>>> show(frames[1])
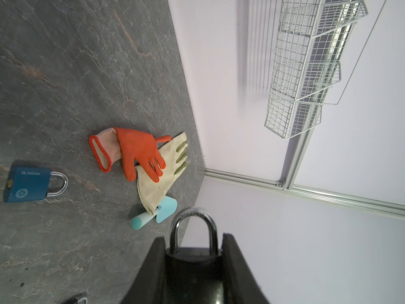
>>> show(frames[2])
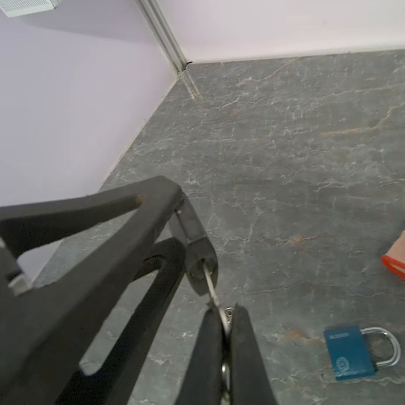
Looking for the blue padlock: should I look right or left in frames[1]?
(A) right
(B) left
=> (B) left
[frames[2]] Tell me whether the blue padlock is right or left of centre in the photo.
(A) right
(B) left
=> (A) right
